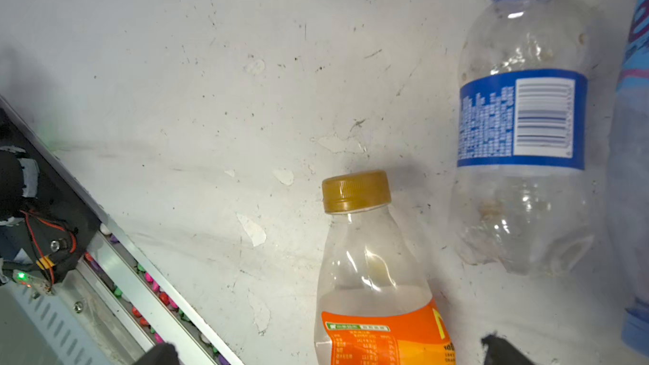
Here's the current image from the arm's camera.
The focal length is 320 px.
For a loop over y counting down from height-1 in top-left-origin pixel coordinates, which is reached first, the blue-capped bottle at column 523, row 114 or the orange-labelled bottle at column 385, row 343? The orange-labelled bottle
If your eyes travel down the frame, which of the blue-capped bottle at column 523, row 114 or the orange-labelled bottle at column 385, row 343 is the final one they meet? The orange-labelled bottle
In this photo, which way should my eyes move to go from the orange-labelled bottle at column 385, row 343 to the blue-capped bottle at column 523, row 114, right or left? Right
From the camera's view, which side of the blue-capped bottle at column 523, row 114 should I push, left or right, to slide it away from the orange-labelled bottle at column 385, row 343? Left
